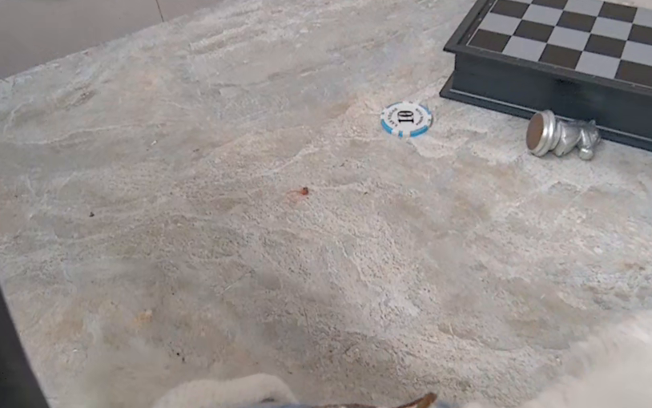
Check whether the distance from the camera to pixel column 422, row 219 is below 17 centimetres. no
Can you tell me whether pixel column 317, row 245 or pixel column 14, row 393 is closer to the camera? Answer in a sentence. When pixel column 317, row 245 and pixel column 14, row 393 are compared by distance to the camera, the closer is pixel column 14, row 393.
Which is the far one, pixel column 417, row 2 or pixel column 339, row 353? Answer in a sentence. In this photo, of pixel column 417, row 2 and pixel column 339, row 353, the more distant one is pixel column 417, row 2.
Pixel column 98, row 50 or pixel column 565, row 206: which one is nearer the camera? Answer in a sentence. Checking pixel column 98, row 50 against pixel column 565, row 206, the one with less depth is pixel column 565, row 206.
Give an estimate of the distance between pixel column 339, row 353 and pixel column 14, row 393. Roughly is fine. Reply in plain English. Straight-line distance, pixel column 339, row 353 to pixel column 14, row 393: 20 centimetres.
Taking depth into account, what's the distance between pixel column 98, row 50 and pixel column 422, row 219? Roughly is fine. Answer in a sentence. Between pixel column 98, row 50 and pixel column 422, row 219, the distance is 36 centimetres.
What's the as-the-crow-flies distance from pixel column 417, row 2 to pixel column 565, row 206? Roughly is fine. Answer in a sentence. Pixel column 565, row 206 lies at a distance from pixel column 417, row 2 of about 29 centimetres.
